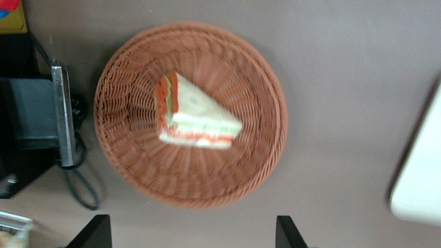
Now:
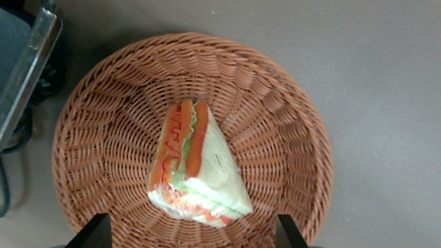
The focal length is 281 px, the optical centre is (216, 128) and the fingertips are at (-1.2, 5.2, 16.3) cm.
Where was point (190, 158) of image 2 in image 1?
[173, 106]
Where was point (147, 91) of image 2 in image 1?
[137, 83]
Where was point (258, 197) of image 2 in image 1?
[243, 114]
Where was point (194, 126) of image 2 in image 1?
[170, 88]
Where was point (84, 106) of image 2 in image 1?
[105, 112]
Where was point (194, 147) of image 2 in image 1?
[173, 98]
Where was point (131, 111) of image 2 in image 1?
[135, 101]
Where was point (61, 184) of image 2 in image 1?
[118, 166]
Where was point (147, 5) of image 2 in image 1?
[108, 29]
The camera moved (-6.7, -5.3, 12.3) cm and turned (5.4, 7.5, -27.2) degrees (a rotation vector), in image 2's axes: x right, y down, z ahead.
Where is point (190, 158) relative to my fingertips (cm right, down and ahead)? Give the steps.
Same point in image 1: (173, 106)
Lens distortion: small
With the camera's turn undone = (173, 106) rotated by (-5.4, -7.5, 27.2) degrees = (145, 105)
Shift in y = 105 - 158 = -53 px
Pixels from centre = 105 - 128 = -23 px
Depth = (focal length * move down - pixels from centre * move ahead) / shift = (281 * (-5.3) - (-23) * 12.3) / (-53) = (-1489.3 - (-282.9)) / (-53) = -1206.4 / (-53) = 22.8 cm
Right of the camera = (x - centre x) * depth / focal length = (190 - 216) * 22.8 / 281 = -2.1 cm
Down from the camera = (y - centre y) * depth / focal length = (158 - 128) * 22.8 / 281 = 2.4 cm
Offset = (right, down, depth) - fingertips = (-2.1, 2.4, 22.8) - (-1.2, 5.2, 16.3) = (-0.9, -2.8, 6.5) cm
Is that point where the fingertips would close? no
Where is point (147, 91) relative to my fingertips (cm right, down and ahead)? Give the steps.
Same point in image 1: (137, 83)
Lens distortion: small
With the camera's turn undone = (137, 83) rotated by (-5.4, -7.5, 27.2) degrees = (123, 67)
Shift in x = 123 - 147 = -24 px
Pixels from centre = 123 - 216 = -93 px
Depth = (focal length * move right - pixels from centre * move ahead) / shift = (281 * (-6.7) - (-93) * 12.3) / (-24) = (-1882.7 - (-1143.9)) / (-24) = -738.8 / (-24) = 30.8 cm
Right of the camera = (x - centre x) * depth / focal length = (147 - 216) * 30.8 / 281 = -7.6 cm
Down from the camera = (y - centre y) * depth / focal length = (91 - 128) * 30.8 / 281 = -4.1 cm
Offset = (right, down, depth) - fingertips = (-7.6, -4.1, 30.8) - (-1.2, 5.2, 16.3) = (-6.4, -9.3, 14.5) cm
Is that point where the fingertips would close? no
